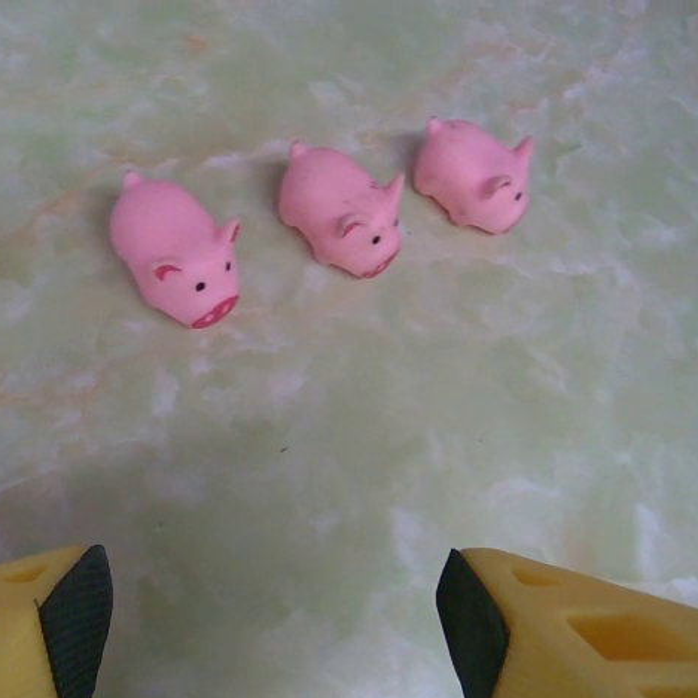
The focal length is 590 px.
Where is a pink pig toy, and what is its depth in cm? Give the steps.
Position in the image: (176, 253)
Edges: (112, 215), (237, 287)
Size in pixels = sqrt((237 - 112)^2 + (287 - 215)^2) = 144 px
Actual size: about 4.3 cm
Distance = focal length * actual size / size in pixels = 590 * 4.3 / 144 = 17.6 cm
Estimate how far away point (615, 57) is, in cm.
29.1
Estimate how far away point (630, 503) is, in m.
0.20
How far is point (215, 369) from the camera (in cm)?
18.5
